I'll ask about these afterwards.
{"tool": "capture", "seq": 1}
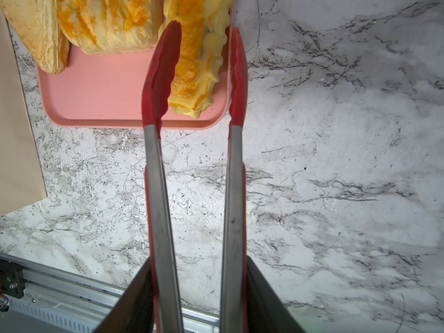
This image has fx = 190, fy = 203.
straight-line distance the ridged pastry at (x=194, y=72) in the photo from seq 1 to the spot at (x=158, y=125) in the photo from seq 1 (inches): 3.7
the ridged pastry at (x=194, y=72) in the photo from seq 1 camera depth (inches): 6.9
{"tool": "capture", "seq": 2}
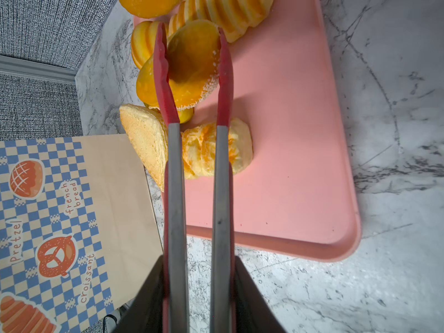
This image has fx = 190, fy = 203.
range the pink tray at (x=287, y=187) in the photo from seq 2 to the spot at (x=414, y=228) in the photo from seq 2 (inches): 3.5
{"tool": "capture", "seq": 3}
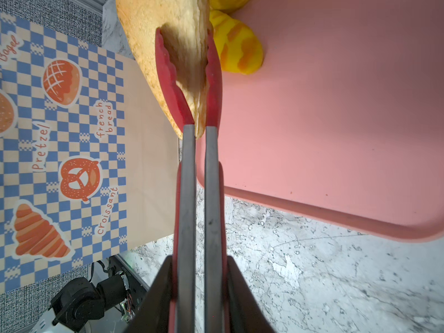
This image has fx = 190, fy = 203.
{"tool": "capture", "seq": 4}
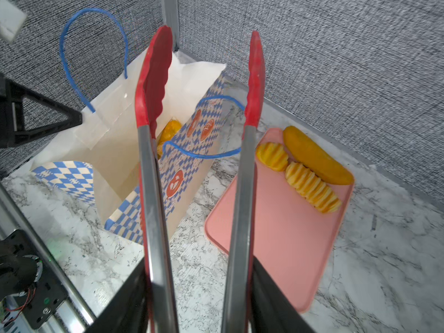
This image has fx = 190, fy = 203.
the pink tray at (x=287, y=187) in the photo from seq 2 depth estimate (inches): 7.8
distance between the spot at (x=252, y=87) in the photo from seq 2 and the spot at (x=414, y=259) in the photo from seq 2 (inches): 7.3
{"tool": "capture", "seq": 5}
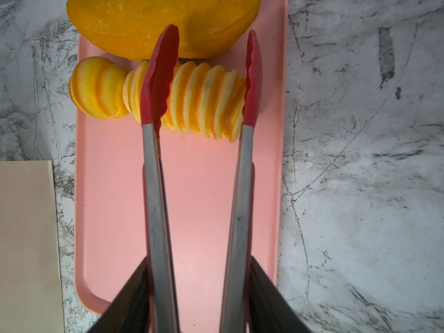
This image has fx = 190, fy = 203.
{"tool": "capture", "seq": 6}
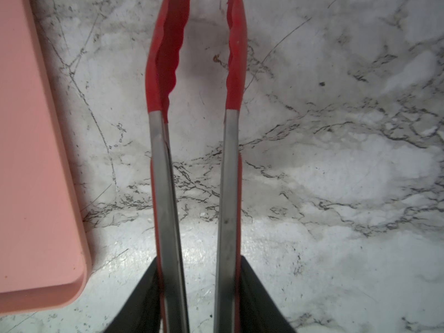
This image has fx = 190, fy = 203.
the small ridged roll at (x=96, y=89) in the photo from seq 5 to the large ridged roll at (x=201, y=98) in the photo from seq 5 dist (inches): 5.1
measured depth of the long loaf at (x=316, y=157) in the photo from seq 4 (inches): 20.7
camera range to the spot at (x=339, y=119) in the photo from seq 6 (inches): 6.1
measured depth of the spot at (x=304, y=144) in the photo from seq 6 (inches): 6.1
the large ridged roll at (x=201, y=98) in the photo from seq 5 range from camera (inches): 6.3
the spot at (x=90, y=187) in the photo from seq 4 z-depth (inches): 9.6
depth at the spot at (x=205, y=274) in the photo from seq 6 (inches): 6.5
